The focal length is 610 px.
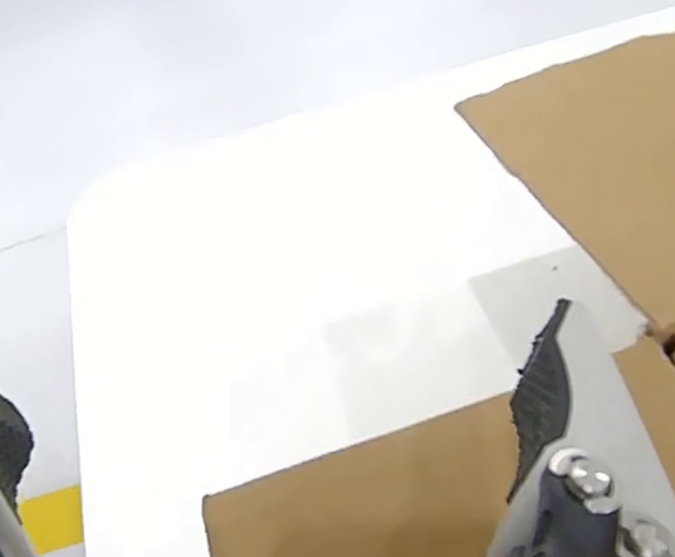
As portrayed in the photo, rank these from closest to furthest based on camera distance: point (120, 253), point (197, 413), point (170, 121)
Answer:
point (197, 413), point (120, 253), point (170, 121)

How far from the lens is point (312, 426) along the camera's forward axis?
0.32 metres

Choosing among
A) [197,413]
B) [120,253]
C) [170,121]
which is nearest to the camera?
[197,413]

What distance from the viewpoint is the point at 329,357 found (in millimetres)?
341

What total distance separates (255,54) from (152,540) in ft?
4.76

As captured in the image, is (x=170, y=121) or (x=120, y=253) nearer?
(x=120, y=253)

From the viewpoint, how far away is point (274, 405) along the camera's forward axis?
0.33m

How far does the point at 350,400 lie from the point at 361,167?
0.558ft

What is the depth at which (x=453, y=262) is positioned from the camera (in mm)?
374

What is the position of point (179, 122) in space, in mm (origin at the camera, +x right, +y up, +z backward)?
(-383, 380, -1428)

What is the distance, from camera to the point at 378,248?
38.2 centimetres

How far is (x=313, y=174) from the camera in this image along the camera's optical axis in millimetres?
421

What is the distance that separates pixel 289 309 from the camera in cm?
36.0

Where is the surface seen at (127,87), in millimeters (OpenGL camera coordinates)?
(-548, 505, -1519)

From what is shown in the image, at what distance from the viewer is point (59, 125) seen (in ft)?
4.79

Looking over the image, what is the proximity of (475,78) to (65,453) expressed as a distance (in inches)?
36.24

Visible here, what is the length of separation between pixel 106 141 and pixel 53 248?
32.2 centimetres

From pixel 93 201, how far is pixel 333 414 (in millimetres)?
236

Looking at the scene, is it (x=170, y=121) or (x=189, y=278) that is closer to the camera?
(x=189, y=278)

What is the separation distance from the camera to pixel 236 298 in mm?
367

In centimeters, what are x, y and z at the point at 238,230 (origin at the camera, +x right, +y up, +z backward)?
(-6.6, 3.2, -39.7)

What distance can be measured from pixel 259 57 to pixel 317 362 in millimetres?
1362
